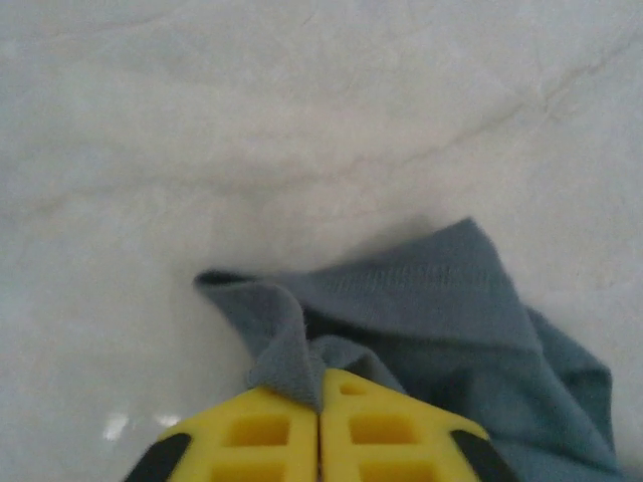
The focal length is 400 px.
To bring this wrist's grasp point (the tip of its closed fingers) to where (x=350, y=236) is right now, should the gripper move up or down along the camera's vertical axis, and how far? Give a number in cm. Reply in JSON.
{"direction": "up", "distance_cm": 3.7}

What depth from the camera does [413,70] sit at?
0.415 ft

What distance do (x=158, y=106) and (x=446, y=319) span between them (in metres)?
0.107

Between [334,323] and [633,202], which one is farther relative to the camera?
[633,202]

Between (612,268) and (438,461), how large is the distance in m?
0.133

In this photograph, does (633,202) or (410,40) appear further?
(633,202)

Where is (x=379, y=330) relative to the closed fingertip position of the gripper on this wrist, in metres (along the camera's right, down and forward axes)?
(0.018, -0.008, 0.027)

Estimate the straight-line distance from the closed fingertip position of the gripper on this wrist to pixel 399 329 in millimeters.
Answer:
37

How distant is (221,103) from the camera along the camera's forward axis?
0.118 meters

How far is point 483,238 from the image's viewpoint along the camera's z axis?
0.400ft

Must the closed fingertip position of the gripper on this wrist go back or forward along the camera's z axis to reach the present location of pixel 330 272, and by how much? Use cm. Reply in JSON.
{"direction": "forward", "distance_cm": 3.6}

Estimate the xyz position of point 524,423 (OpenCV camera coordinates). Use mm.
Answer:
(64, 55, 120)

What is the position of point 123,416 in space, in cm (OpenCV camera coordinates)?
(-6.2, 5.6, 12.5)

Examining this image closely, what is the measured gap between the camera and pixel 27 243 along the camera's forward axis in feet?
0.376

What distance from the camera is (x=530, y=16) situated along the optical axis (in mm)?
131

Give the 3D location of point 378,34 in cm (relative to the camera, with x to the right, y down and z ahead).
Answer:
(2.0, -6.5, 12.3)

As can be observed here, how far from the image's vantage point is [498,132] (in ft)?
0.439

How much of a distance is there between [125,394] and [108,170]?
70 mm

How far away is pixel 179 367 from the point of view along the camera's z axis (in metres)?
0.126

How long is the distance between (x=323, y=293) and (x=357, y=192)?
0.035 meters

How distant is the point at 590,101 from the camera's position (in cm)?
13.8

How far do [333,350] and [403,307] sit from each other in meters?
0.026

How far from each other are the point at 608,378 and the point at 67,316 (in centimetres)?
17.9

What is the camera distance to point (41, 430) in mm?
122

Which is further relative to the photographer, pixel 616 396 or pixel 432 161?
pixel 616 396
